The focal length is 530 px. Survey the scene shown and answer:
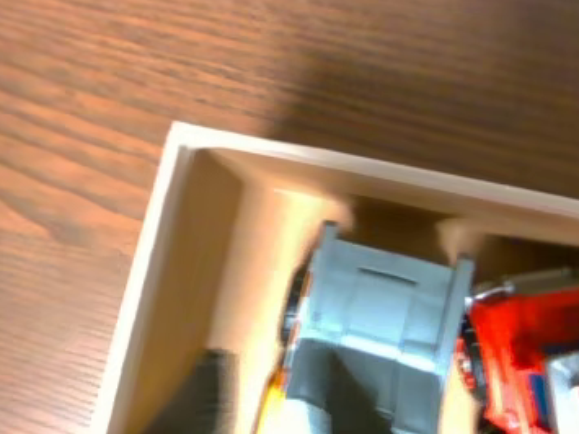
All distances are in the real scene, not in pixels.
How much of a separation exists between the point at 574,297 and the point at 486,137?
80 millimetres

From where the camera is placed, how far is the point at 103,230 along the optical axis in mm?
238

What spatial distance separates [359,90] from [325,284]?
0.354ft

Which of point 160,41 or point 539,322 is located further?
point 160,41

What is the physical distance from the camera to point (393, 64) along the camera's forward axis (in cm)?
23.3

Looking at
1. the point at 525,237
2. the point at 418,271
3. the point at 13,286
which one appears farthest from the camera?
the point at 13,286

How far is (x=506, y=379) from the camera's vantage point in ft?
0.570

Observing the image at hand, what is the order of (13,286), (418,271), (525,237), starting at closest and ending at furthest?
(418,271) < (525,237) < (13,286)

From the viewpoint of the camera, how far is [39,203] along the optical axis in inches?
9.49

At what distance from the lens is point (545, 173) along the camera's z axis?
225mm

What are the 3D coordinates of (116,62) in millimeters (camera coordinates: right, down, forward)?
(-81, -72, 243)

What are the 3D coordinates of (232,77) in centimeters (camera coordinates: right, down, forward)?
(-2.6, -6.4, 23.8)

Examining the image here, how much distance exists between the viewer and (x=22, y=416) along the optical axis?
0.771 ft

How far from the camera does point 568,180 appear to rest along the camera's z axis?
0.737 feet

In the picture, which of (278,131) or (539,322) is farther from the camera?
(278,131)

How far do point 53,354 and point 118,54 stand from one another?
0.141 metres

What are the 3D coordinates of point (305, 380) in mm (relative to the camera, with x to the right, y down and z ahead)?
(4, 45, 149)

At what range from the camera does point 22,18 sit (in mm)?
248

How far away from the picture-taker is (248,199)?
0.233 meters

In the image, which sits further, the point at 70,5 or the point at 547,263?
the point at 70,5

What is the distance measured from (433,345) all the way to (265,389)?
0.317 ft

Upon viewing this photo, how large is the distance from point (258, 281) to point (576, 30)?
6.89 inches

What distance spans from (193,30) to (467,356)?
0.180 meters
